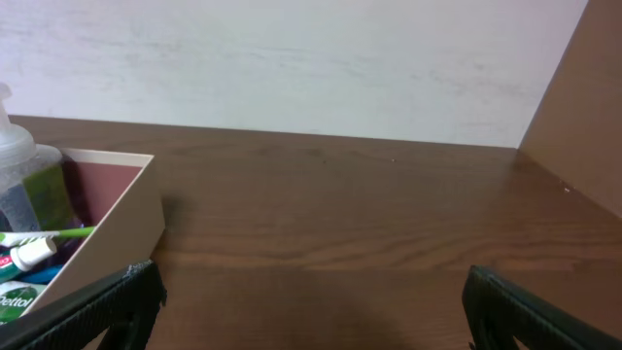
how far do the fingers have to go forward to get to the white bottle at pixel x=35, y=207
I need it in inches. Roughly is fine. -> To be level with the white bottle at pixel x=35, y=207, the gripper must still advance 6 in.
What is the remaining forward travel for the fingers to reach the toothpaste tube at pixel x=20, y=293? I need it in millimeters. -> Ignoring sideways offset, the toothpaste tube at pixel x=20, y=293 is ahead of the fingertips along the gripper's pointing direction by 102 mm.
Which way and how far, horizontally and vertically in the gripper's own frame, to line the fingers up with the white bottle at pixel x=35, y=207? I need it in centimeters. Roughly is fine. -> To center the white bottle at pixel x=35, y=207 on the tool axis, the gripper moves 23 cm left and 6 cm down.
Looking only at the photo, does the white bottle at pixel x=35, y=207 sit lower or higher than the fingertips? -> The white bottle at pixel x=35, y=207 is higher in the photo.
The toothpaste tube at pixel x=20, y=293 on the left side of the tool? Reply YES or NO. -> YES
